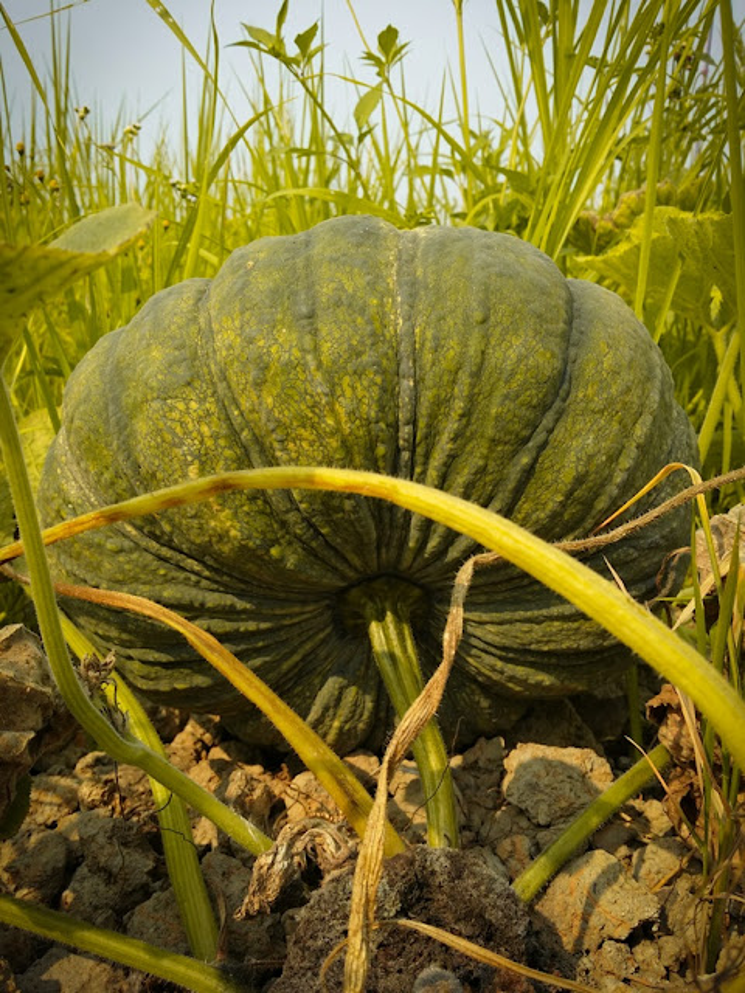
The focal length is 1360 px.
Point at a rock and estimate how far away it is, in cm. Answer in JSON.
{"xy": [595, 902], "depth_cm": 50.2}
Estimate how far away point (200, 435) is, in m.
0.539
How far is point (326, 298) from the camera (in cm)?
53.8
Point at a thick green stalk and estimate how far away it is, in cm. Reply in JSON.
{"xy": [166, 813], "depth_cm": 52.7}
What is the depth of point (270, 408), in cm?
53.2
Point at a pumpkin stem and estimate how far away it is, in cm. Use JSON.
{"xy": [405, 689], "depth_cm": 54.7}
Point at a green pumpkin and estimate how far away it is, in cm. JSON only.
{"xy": [376, 404], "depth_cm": 53.1}
